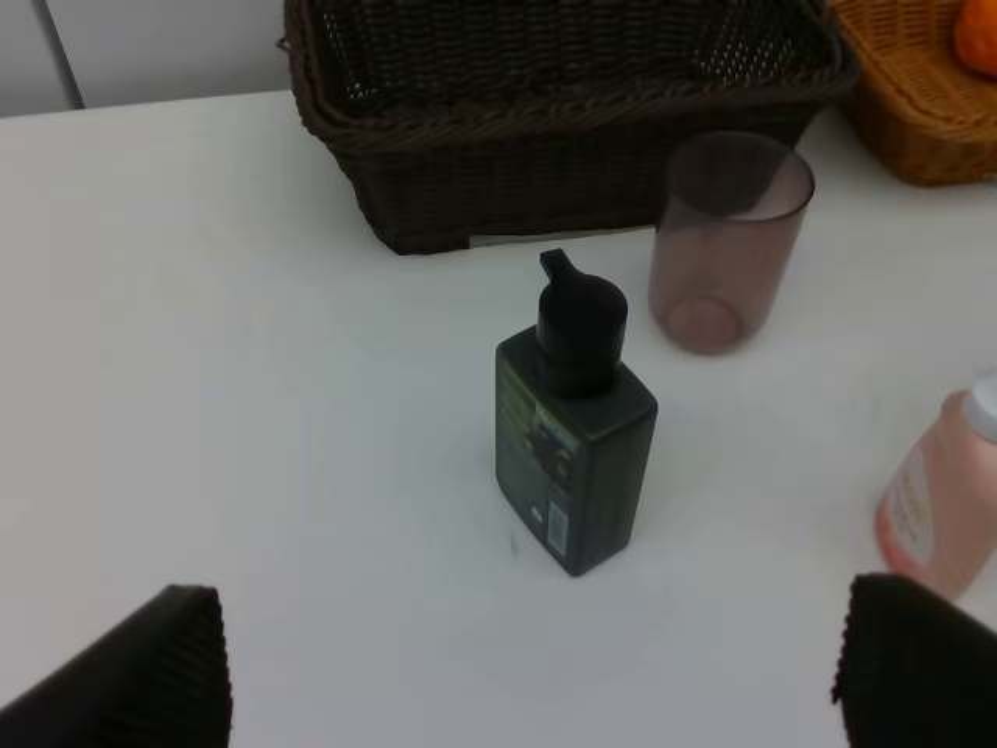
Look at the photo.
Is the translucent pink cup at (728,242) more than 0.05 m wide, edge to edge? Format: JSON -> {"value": true}
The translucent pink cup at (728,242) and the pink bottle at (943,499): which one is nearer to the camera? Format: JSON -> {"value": "pink bottle"}
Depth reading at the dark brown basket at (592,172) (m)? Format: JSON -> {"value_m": 0.508}
